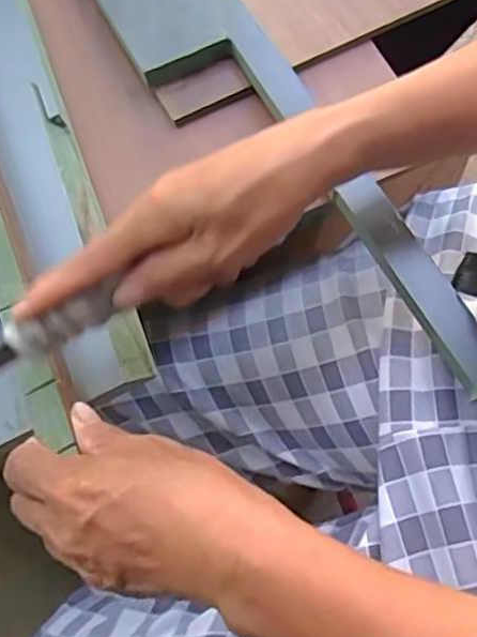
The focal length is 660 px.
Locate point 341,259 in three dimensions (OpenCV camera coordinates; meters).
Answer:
(0.072, -0.041, 0.457)

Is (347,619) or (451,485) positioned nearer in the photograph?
(347,619)

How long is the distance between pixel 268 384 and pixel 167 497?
0.167 metres

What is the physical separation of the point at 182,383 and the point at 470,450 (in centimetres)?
19.4

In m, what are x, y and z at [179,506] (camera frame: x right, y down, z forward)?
(-0.023, 0.074, 0.292)

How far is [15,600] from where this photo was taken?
36.06 inches

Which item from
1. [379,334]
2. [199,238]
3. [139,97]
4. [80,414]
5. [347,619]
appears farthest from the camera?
[139,97]

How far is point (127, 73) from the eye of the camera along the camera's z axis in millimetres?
481

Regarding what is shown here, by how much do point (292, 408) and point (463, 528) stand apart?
0.131m

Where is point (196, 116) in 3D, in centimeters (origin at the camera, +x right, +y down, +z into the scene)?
(-2.9, -13.8, 44.4)

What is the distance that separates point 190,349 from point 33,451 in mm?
155

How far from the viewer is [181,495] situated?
11.58 inches

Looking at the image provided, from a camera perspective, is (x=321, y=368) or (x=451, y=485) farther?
(x=321, y=368)

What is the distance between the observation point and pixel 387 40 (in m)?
0.467

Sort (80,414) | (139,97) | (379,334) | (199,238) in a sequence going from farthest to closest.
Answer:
(139,97) > (379,334) > (80,414) > (199,238)

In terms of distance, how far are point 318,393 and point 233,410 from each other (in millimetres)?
64

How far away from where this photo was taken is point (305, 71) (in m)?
0.454

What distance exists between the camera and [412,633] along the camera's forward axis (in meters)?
0.255

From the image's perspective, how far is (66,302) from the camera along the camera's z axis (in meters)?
0.313

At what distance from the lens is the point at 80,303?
0.318 meters

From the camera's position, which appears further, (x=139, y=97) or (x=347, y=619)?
(x=139, y=97)

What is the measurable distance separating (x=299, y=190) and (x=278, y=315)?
0.545 ft

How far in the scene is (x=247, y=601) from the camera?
0.275 metres
